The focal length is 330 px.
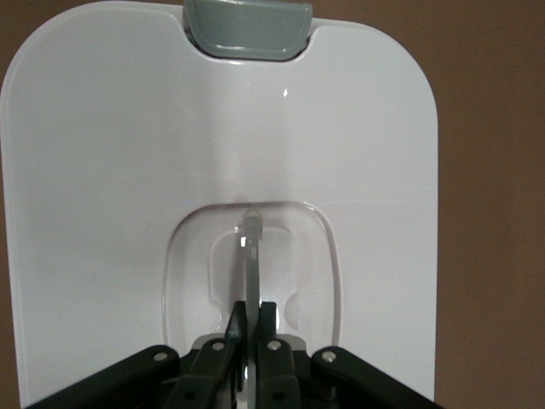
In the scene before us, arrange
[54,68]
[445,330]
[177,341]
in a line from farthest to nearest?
[445,330] → [177,341] → [54,68]

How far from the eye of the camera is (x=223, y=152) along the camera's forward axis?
172mm

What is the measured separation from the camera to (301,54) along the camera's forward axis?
6.75 inches

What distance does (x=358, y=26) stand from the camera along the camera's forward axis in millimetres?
178

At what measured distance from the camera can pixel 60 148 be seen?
15.4 centimetres

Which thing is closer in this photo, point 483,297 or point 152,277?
point 152,277

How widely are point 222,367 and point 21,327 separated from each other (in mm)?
117

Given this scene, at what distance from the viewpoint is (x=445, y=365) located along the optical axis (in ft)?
1.252

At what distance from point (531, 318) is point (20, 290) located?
20.05 inches

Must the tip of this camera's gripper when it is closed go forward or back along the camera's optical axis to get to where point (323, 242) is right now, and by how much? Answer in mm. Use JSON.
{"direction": "forward", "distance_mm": 21}

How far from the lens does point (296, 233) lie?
7.20 inches

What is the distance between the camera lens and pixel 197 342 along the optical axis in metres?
0.128

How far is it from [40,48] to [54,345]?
141mm

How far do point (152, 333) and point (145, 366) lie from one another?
0.071 metres

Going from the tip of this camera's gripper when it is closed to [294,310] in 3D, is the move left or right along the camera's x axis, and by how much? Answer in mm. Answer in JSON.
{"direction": "right", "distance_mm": 21}

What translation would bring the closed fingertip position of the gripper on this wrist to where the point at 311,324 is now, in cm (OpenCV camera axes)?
(3.1, 0.3, 2.1)

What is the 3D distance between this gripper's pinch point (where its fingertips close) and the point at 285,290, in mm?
29

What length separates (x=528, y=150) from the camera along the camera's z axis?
38.6 centimetres

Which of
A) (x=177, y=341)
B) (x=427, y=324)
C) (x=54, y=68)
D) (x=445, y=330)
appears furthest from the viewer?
(x=445, y=330)

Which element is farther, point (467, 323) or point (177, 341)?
point (467, 323)

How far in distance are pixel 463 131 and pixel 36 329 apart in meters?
0.415

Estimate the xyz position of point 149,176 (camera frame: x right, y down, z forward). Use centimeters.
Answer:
(-6.3, -1.6, 16.6)

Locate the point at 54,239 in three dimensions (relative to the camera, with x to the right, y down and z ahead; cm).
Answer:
(-10.7, 1.5, 15.8)

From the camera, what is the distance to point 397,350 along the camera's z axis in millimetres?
193

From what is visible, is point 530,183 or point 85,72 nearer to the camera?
point 85,72

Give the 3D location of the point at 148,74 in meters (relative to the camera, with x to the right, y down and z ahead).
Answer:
(-0.061, -0.065, 0.159)

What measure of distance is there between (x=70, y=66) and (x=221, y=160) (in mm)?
82
